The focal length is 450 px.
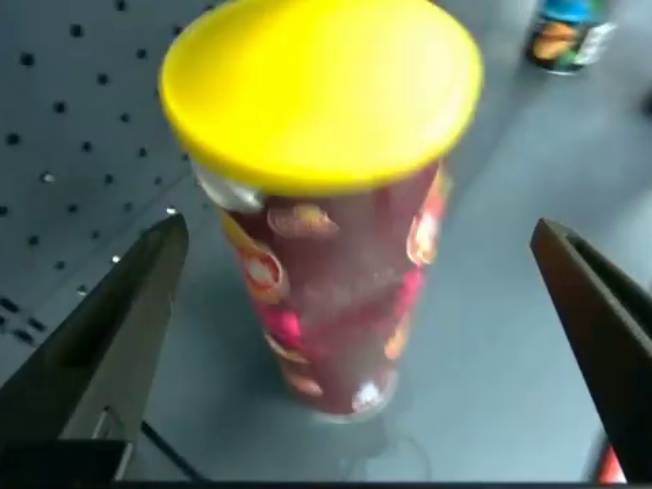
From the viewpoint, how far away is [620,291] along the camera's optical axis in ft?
0.312

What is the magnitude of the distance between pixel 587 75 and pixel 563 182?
0.141 metres

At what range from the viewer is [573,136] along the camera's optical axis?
14.44 inches

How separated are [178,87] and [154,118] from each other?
188 mm

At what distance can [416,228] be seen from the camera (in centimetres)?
12.3

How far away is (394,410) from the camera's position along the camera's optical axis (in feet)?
0.839

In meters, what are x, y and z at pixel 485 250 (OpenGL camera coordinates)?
(0.111, -0.005, -0.312)

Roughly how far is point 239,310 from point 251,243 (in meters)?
0.190

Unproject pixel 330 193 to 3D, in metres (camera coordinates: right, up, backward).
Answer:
(0.001, 0.011, -0.096)

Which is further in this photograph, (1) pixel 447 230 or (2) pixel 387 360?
(1) pixel 447 230

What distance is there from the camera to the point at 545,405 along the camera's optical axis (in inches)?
9.81

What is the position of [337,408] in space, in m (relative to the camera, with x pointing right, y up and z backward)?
(0.006, -0.088, -0.240)

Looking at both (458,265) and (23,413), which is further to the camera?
(458,265)

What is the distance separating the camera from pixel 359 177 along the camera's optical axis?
0.303 feet

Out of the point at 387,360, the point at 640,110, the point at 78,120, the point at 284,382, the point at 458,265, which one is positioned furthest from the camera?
the point at 640,110

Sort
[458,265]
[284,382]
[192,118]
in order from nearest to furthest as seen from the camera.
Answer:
[192,118] < [284,382] < [458,265]

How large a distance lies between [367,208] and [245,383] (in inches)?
7.95

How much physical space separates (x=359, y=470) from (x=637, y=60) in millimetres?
437

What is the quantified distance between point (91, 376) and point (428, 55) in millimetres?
95

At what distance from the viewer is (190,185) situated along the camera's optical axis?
316mm

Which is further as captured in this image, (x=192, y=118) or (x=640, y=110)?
(x=640, y=110)

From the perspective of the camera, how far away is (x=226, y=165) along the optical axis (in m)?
0.096

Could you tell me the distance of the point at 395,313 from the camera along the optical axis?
160 millimetres
